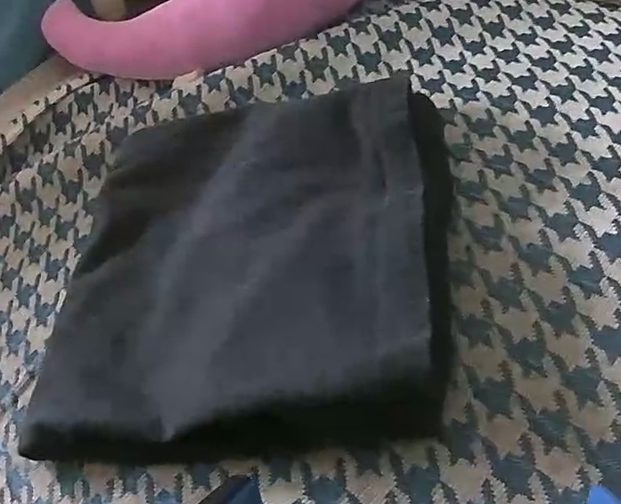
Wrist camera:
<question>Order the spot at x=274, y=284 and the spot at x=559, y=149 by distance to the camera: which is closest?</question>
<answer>spot at x=274, y=284</answer>
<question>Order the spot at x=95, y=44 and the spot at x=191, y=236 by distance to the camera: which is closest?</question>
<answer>spot at x=191, y=236</answer>
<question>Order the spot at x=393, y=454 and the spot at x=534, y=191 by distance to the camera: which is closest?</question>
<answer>spot at x=393, y=454</answer>
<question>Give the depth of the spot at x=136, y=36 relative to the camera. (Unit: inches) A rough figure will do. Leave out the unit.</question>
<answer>18</answer>
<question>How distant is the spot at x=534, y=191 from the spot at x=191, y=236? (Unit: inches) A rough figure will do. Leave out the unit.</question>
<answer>6</answer>
